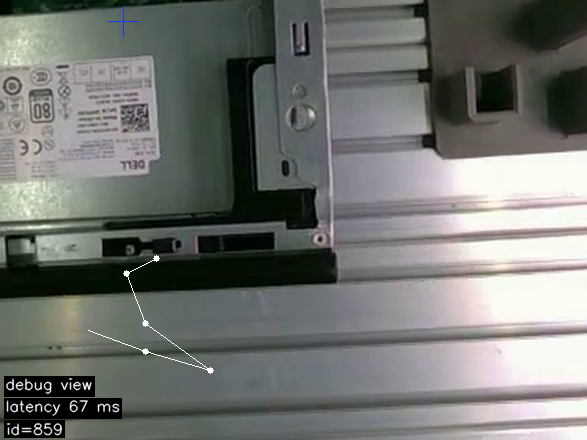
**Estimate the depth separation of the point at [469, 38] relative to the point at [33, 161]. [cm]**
13.9

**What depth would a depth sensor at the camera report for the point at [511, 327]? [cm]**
38.7

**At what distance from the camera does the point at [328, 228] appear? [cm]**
21.6

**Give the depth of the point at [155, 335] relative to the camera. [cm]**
39.2

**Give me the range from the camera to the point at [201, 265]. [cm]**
21.7

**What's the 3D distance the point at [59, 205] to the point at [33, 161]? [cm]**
1.9

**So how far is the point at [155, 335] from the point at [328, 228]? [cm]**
21.3

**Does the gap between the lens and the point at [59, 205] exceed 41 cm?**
No.

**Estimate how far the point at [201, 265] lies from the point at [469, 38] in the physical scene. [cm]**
23.6

